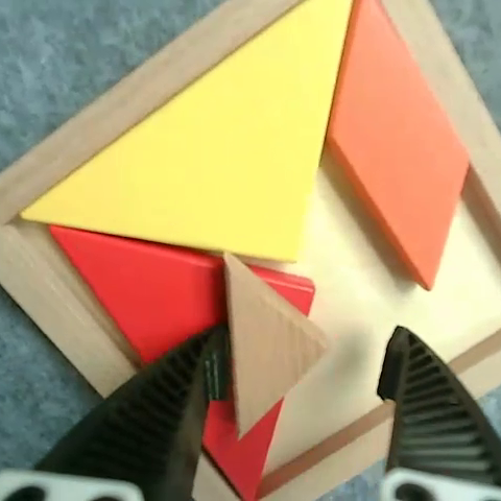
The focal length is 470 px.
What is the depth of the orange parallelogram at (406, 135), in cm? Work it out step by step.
True span ~ 2.7 cm
Endpoints: (344, 172), (445, 114)
Apparent span = sqrt((445 - 344)**2 + (172 - 114)**2) = 116 px
Distance from the camera = focal length * true span / apparent span = 470 * 2.7 / 116 = 10.9 cm
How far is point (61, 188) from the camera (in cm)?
11.1
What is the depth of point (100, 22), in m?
0.112
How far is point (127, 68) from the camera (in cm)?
11.5
